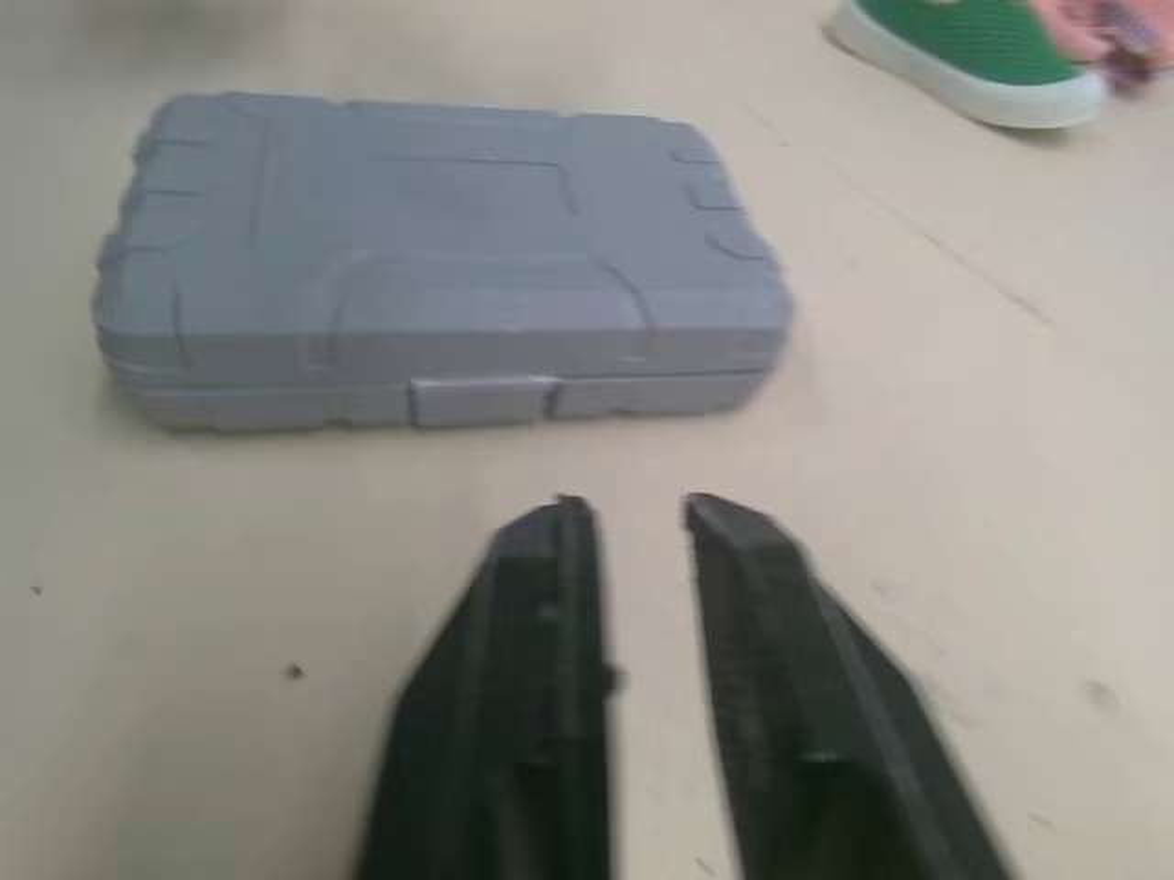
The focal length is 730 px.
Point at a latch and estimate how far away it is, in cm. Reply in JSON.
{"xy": [485, 398], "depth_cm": 18.8}
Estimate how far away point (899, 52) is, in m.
0.448
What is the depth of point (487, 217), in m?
0.199
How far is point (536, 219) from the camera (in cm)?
20.2
